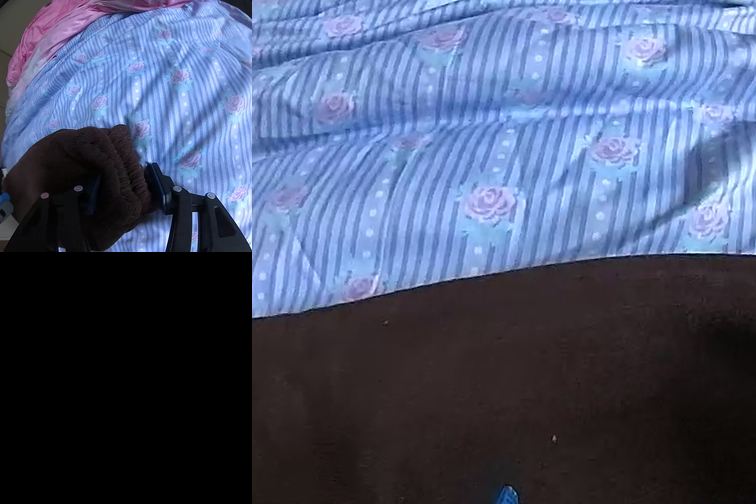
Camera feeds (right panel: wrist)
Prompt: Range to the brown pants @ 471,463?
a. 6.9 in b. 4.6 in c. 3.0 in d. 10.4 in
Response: a

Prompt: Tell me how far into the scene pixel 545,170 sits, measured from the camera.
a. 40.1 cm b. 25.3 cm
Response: b

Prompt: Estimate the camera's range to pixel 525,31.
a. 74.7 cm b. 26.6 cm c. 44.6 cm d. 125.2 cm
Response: b

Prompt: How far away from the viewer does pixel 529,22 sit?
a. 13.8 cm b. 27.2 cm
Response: b

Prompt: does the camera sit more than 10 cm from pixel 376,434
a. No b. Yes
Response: b

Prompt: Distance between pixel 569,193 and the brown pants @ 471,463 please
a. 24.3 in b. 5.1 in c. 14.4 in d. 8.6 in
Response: b

